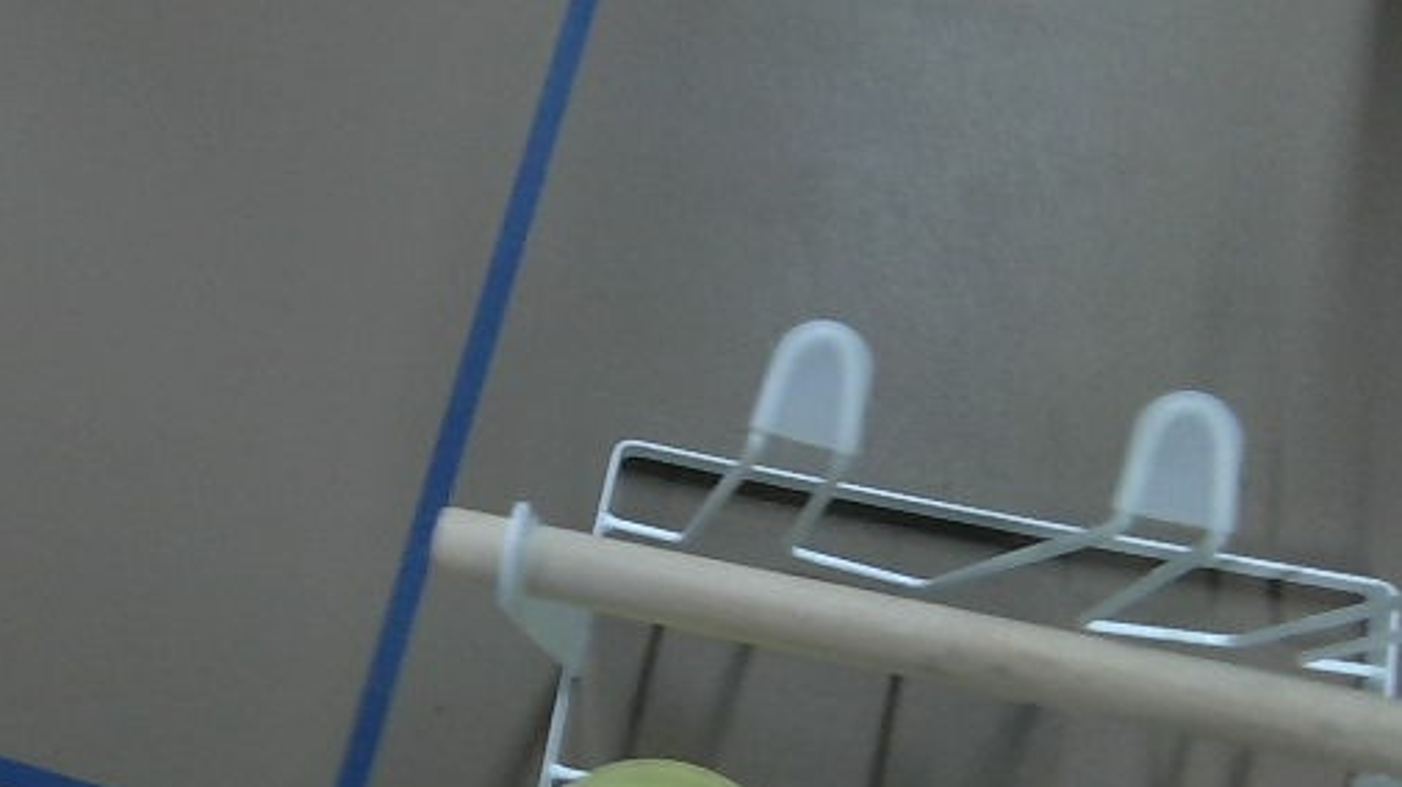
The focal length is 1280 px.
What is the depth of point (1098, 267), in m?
0.405
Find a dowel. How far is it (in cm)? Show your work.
Pixel: (1015, 660)
Edge pixels: (964, 686), (979, 613)
Size in pixels = sqrt((979 - 964)^2 + (686 - 613)^2) = 75 px
Actual size ≈ 1.3 cm
Distance from the camera = focal length * actual size / size in pixels = 1280 * 1.3 / 75 = 22.2 cm
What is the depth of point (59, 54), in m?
0.467
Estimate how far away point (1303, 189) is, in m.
0.402
